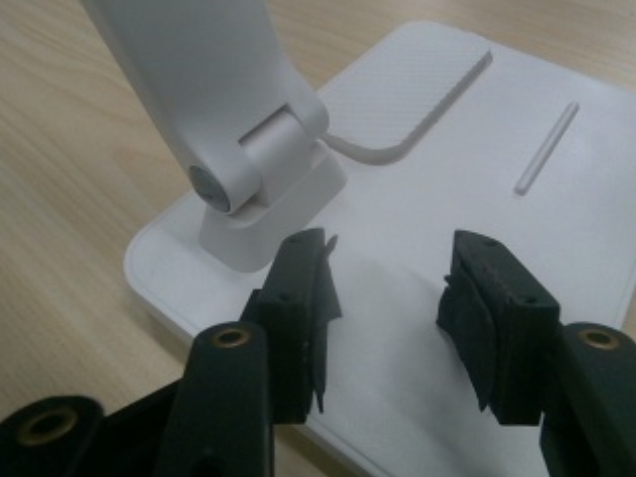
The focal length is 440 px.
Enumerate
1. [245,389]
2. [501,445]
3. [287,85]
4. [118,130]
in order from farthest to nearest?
1. [118,130]
2. [287,85]
3. [501,445]
4. [245,389]

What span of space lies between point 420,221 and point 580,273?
1.82 inches

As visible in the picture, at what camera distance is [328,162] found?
5.08 inches

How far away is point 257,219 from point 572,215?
0.094m

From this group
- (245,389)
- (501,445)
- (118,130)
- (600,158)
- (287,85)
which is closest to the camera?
(245,389)

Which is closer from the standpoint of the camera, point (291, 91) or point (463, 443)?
point (463, 443)

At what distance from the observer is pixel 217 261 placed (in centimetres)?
12.3

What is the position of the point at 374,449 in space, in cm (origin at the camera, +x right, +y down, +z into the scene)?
(1.2, 4.5, 9.3)

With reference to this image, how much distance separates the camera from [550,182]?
136 millimetres

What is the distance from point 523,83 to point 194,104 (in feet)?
0.427

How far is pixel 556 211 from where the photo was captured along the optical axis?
0.424 ft

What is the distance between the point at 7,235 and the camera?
15.7cm

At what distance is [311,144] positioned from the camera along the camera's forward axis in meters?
0.125

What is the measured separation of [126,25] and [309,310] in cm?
6.5

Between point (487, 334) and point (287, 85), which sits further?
point (287, 85)

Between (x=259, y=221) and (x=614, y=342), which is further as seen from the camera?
(x=259, y=221)

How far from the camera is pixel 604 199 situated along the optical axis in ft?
0.431

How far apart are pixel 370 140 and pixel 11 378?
0.408 ft

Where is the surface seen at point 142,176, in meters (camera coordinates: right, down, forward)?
(-0.066, -0.023, 0.171)

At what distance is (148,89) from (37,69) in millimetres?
174

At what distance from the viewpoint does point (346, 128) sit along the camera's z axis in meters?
0.148

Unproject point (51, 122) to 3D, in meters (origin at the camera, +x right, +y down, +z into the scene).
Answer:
(-0.115, -0.050, 0.197)

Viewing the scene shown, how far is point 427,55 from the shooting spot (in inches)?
6.79
